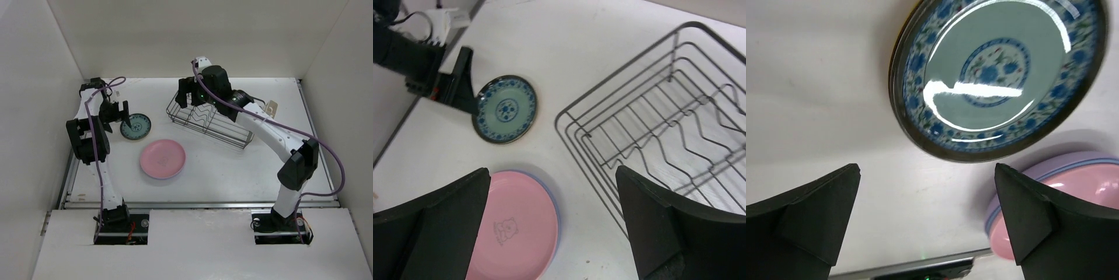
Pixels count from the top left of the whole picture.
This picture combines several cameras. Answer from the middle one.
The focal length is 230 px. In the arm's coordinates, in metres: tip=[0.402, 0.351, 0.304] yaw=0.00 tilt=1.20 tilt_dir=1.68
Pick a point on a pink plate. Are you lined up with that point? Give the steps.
Pink plate: at (516, 233)
Spot straight below the gripper: (598, 198)
Gap right in the picture ≈ -0.146 m
Gap up in the picture ≈ -0.057 m
Picture right, in the arm's axes = (cos(yaw), sin(yaw)) = (cos(0.00), sin(0.00)) = (1.000, 0.000)
Picture up, in the arm's axes = (-sin(yaw), cos(yaw)) = (0.000, 1.000)
Move = gap right × picture right + gap up × picture up = -0.146 × (1.000, 0.000) + (-0.057) × (0.000, 1.000) = (-0.146, -0.057) m
New position = tip + move = (0.402, 0.351) + (-0.146, -0.057) = (0.256, 0.294) m
Length of the move = √((-0.146)² + (-0.057)²) = 0.157 m
Lined up (within 0.02 m)? 0.157 ≥ 0.02, so no
